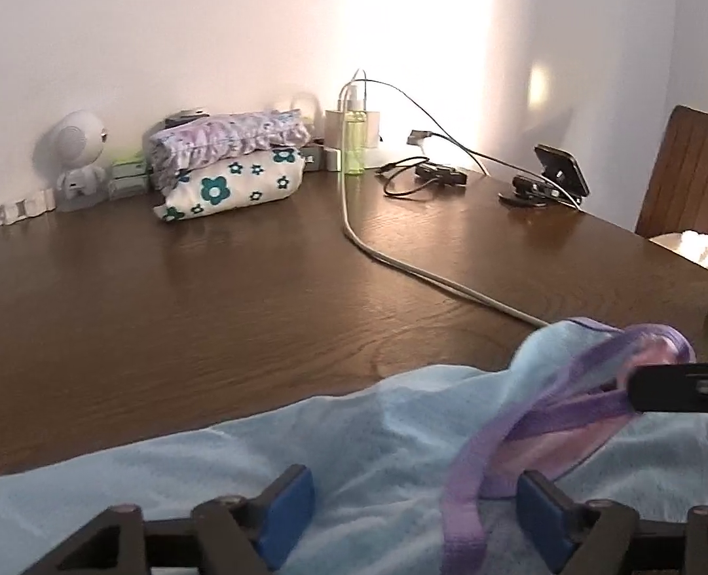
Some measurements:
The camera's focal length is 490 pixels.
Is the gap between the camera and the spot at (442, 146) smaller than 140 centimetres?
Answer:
Yes.
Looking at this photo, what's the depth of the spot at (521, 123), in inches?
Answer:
35.7 inches.
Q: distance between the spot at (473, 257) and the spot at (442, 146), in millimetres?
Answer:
427 millimetres.
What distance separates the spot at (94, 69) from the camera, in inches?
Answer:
22.8 inches.
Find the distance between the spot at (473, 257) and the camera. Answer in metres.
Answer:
0.377 metres.
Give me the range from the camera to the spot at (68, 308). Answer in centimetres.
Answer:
30.9 centimetres.
